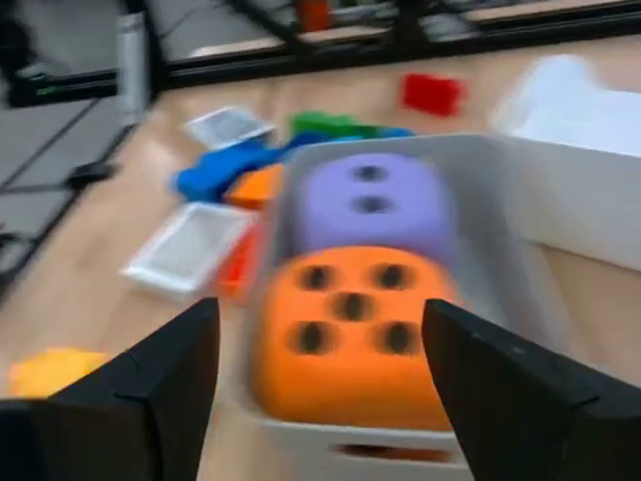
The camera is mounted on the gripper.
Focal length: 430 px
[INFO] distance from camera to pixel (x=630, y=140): 352mm
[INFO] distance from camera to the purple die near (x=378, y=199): 229mm
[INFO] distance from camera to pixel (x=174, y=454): 72mm
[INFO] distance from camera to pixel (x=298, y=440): 152mm
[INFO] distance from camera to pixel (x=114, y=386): 61mm
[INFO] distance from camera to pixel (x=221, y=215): 341mm
